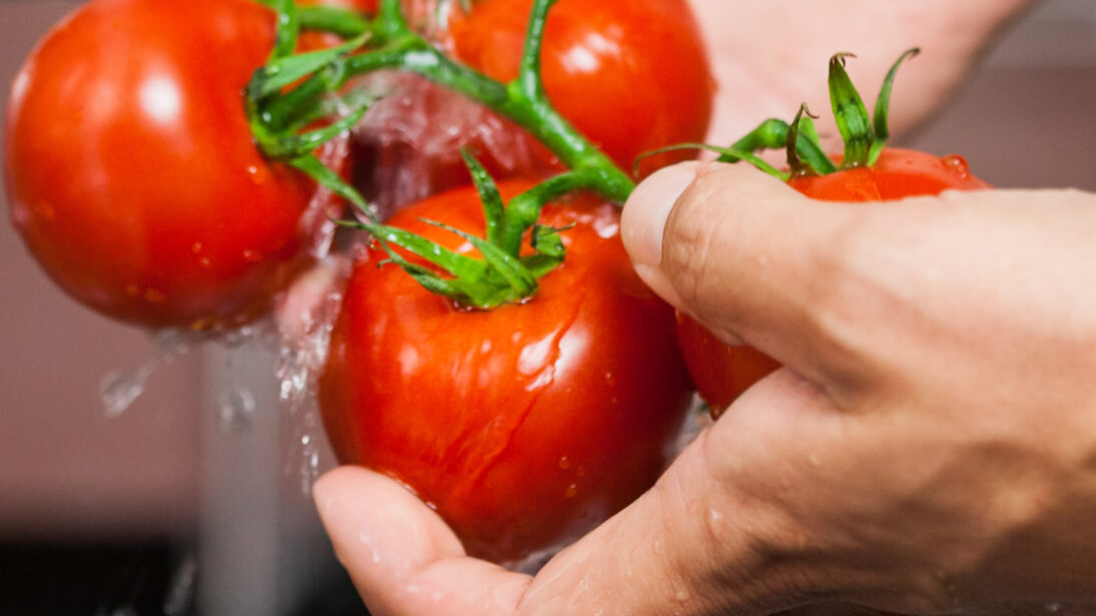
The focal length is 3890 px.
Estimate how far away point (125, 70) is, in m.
0.680
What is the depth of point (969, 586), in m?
0.619
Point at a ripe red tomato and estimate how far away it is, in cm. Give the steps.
Pixel: (507, 385)
Edges: (328, 355), (681, 413)
Size in pixels = sqrt((681 - 328)^2 + (413 - 355)^2) = 358 px
True size: about 6.0 cm
Distance from the camera = focal length * true size / size in pixels = 3890 * 6.0 / 358 = 65.2 cm
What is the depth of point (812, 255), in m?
0.602
